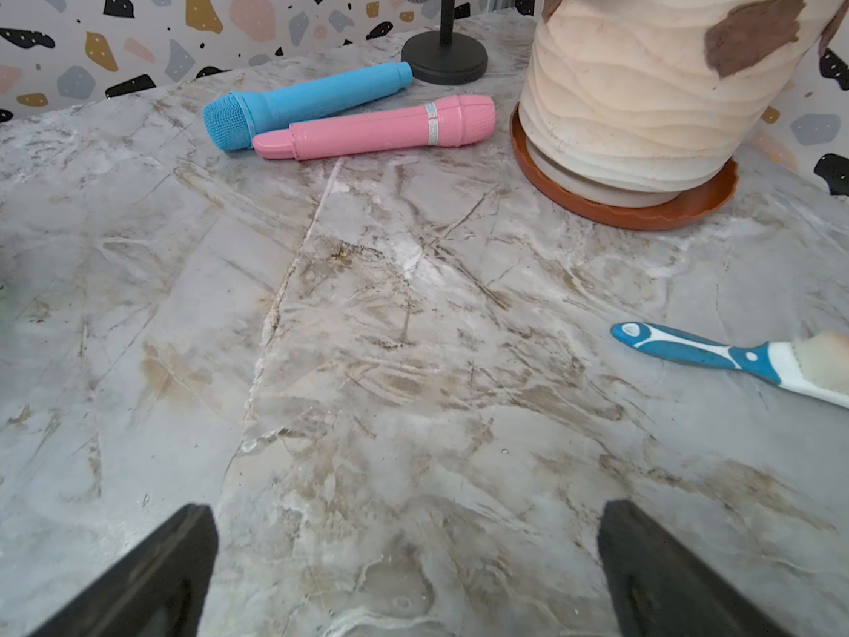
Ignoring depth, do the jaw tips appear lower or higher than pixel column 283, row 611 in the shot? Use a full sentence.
In the shot, the jaw tips appear higher than pixel column 283, row 611.

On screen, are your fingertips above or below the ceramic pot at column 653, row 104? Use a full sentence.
In the frame, the fingertips are below the ceramic pot at column 653, row 104.

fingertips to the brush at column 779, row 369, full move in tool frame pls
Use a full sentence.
In the end effector's own frame, reaching the brush at column 779, row 369 takes a move of 24.0 centimetres to the right, 7.4 centimetres down and 15.6 centimetres forward.

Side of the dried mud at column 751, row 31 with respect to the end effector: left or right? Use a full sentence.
In this image, the dried mud at column 751, row 31 sits on the gripper's right.

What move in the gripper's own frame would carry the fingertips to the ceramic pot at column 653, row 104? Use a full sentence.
The TCP reaches the ceramic pot at column 653, row 104 after a tool-frame translation of 17.2 centimetres to the right, 6.8 centimetres up and 25.6 centimetres forward.

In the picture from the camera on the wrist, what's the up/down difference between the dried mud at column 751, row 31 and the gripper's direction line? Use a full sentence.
Viewed through the wrist-mounted camera, the dried mud at column 751, row 31 is displaced vertically from the gripper's boresight by 10.8 centimetres up.

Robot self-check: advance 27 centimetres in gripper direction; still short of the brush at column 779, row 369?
nope

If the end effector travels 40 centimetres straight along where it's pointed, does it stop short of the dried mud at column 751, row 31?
nope

